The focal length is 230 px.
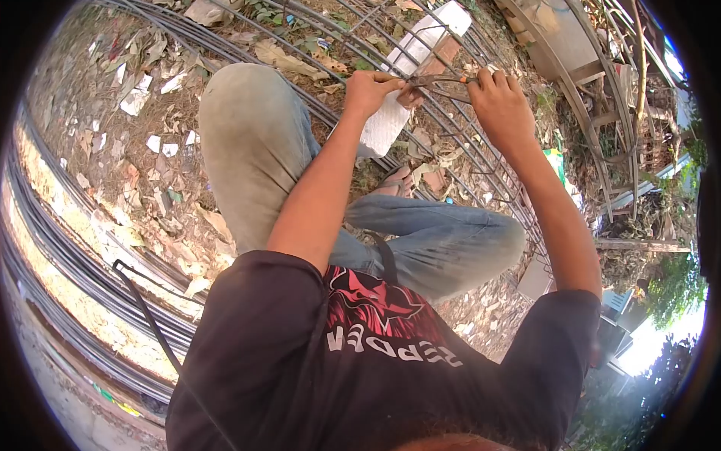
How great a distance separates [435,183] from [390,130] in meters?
0.382

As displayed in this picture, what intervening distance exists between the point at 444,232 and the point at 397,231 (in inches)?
6.00

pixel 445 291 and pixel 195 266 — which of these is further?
pixel 195 266

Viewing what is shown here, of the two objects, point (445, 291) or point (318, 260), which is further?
point (445, 291)

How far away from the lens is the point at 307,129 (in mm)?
294

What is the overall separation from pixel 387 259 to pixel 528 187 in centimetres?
27.8

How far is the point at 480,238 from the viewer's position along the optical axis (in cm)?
42.1

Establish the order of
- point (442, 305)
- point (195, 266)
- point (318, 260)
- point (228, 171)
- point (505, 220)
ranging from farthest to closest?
point (442, 305)
point (195, 266)
point (505, 220)
point (318, 260)
point (228, 171)

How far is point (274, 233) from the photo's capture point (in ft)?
0.890

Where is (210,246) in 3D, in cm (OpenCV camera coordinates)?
(-45.2, 6.5, 60.0)

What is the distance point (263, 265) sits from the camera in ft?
0.678

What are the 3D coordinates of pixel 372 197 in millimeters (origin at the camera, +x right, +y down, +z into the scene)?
(35, -78, 650)

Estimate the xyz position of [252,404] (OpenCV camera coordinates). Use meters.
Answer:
(-0.068, 0.114, 0.104)

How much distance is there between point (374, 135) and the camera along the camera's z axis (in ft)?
1.539

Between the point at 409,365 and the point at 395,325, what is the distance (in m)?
0.084

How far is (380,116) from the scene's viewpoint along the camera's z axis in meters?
0.460

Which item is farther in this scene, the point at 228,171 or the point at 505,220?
the point at 505,220

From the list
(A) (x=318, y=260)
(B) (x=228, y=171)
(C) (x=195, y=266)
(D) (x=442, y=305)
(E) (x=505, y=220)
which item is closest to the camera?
(B) (x=228, y=171)

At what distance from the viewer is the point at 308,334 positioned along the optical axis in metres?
0.186

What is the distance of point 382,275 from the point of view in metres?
0.426

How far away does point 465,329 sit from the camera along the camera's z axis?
1.121 metres

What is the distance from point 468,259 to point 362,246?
0.215 m

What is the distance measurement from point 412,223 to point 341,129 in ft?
1.037
